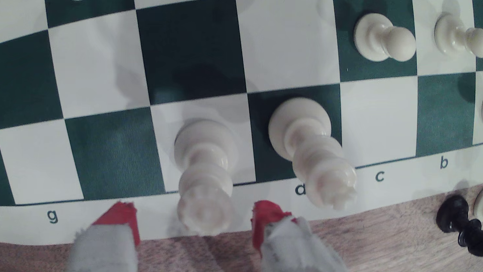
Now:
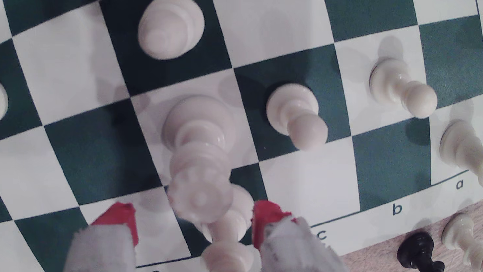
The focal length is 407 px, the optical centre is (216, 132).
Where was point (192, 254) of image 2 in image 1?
[254, 177]
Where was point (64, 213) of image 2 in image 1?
[127, 113]
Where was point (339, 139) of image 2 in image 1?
[406, 76]
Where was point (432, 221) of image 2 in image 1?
[469, 184]
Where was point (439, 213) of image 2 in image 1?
[475, 177]
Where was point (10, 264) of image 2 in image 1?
[39, 176]
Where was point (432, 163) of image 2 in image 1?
[474, 122]
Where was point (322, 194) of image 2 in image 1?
[386, 130]
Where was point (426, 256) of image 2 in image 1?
[463, 216]
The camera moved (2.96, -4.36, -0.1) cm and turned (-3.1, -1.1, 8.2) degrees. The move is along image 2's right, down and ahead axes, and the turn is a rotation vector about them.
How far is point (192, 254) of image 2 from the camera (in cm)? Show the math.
Match in image 1: (254, 177)
Lens distortion: too large to triangulate
Depth: about 16.0 cm
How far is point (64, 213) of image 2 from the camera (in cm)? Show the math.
Match in image 1: (127, 113)
Lens distortion: too large to triangulate
Depth: about 15.1 cm
